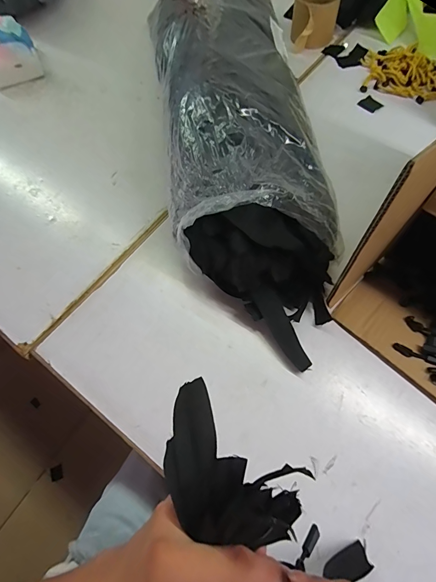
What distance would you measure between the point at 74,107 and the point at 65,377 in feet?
1.608

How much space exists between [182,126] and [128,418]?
335 millimetres

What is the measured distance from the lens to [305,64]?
64.6 cm

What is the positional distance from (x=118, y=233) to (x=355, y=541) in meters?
0.456

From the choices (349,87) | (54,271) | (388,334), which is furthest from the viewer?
(349,87)

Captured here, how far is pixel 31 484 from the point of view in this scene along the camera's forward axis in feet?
3.584

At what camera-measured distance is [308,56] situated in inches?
25.56

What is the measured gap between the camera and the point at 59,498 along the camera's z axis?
106.9 centimetres

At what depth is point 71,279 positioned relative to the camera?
46.9 cm

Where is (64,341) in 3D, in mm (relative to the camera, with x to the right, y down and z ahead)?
(-189, 62, 429)

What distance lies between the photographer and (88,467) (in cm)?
110.1

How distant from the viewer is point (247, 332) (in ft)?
1.396

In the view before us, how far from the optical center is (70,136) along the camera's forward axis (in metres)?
0.593

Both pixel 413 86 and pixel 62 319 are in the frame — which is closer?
pixel 62 319

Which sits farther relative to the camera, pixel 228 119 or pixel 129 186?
pixel 129 186

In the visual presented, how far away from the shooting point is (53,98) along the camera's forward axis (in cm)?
64.8

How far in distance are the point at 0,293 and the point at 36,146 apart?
28.4 centimetres

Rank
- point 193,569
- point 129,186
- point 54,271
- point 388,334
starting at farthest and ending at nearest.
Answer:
point 129,186 > point 54,271 > point 388,334 > point 193,569

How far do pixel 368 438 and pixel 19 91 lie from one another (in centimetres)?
82.6

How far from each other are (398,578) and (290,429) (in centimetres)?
15.3

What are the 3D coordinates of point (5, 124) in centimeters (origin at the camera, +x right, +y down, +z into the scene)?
(-40.2, -31.6, 64.4)

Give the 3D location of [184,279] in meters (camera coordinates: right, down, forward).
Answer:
(-0.045, -0.015, 0.452)

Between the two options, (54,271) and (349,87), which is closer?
(54,271)
